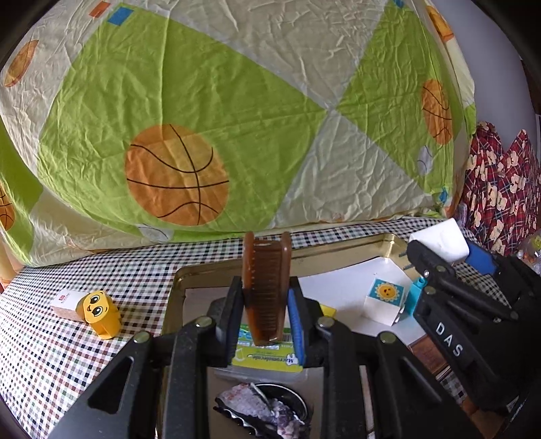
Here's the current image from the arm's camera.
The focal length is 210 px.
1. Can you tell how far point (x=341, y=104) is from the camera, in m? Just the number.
0.266
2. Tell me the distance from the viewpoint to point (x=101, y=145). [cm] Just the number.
21.8
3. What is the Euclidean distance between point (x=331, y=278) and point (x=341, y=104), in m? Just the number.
0.264
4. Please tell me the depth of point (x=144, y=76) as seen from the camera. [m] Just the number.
0.191
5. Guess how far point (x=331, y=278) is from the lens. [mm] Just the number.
253
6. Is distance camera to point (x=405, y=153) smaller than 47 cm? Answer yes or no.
Yes.
